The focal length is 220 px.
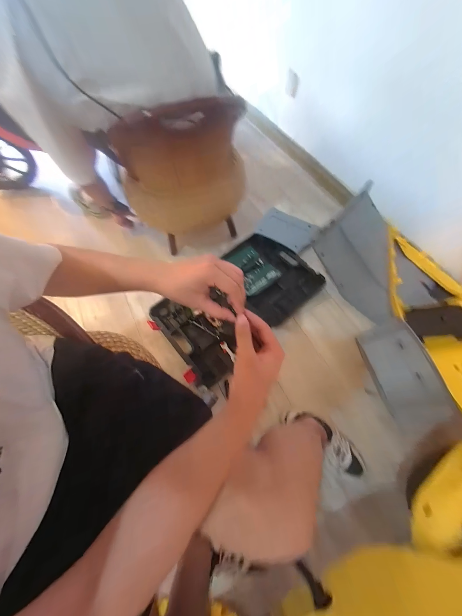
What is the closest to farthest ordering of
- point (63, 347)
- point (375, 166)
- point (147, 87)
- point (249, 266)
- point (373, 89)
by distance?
point (63, 347)
point (147, 87)
point (249, 266)
point (373, 89)
point (375, 166)

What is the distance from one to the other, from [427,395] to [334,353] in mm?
303

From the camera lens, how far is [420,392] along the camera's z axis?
56.1cm

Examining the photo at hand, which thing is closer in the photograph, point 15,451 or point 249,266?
point 15,451

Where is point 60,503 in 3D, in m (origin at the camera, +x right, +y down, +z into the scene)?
(-0.236, 0.270, 0.302)

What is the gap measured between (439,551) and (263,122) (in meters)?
1.59

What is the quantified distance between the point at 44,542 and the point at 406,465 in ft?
2.95

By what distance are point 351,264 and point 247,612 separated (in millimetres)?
1076

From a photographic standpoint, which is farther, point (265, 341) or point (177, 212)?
point (177, 212)

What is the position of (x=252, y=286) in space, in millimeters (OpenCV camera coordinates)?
(91, -91, 939)

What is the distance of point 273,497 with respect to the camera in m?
0.30

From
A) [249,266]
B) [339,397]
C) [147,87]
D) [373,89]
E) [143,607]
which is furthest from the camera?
[373,89]

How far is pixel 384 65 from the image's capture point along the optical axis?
99.3 cm

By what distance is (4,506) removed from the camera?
0.705 ft

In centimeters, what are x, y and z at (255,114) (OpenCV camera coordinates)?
(13.0, -101.6, 115.1)

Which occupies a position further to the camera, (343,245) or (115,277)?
(343,245)

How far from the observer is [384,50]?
948 mm

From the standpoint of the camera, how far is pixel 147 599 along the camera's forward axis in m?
0.22

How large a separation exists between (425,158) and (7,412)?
1.96 meters

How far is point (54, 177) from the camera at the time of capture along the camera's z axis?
1.23m

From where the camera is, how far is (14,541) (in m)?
0.22

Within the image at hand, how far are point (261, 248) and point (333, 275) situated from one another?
33.4 centimetres

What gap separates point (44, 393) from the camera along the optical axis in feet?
0.87
